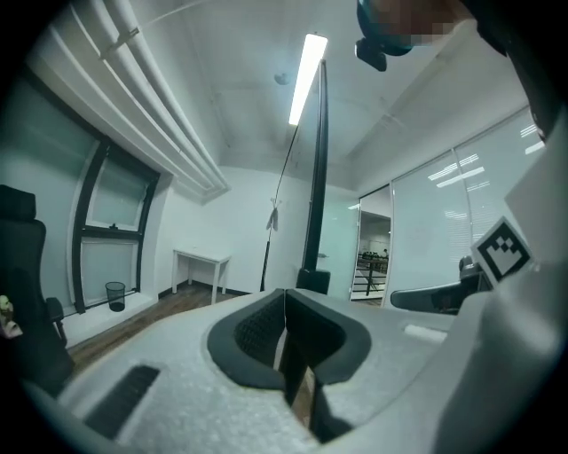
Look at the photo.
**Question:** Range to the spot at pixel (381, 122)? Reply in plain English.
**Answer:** Depth: 1.87 m.

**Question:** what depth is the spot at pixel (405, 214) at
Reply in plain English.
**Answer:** Depth: 1.56 m.

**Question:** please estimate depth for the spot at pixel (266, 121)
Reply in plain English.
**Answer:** That's 2.23 m.

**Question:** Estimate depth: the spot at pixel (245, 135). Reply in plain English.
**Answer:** Estimated at 2.64 m.

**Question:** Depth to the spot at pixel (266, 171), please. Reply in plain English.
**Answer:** 2.69 m from the camera.

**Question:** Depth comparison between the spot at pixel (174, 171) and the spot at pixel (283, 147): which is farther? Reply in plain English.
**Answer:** The spot at pixel (283, 147), I'd say.

